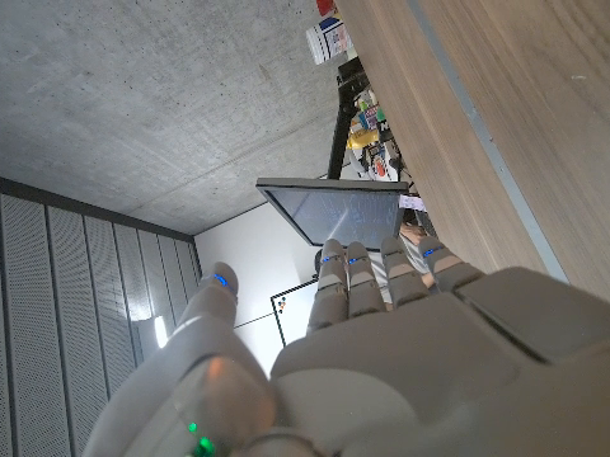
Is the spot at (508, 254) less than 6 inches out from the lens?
No

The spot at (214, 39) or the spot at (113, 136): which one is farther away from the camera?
The spot at (113, 136)

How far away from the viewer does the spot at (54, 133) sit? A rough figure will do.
47 inches

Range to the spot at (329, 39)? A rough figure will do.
38 inches

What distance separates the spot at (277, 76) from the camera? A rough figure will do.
53 inches

